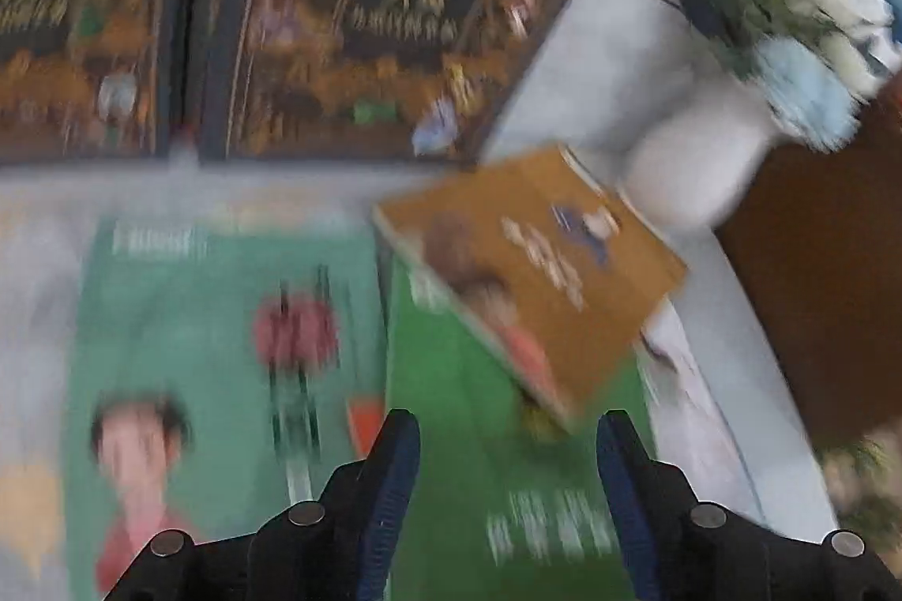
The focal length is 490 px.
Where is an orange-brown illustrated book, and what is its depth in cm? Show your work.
Location: (549, 276)
Opposite edges: (459, 172), (630, 352)
Size in pixels = sqrt((630 - 459)**2 + (352 - 172)**2) = 248 px
True size ~ 16.6 cm
Distance from the camera = focal length * true size / size in pixels = 490 * 16.6 / 248 = 32.8 cm
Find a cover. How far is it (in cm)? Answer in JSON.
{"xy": [193, 403], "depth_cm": 18.2}
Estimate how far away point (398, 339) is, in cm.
23.8
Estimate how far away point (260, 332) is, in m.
0.216
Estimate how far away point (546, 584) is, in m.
0.202
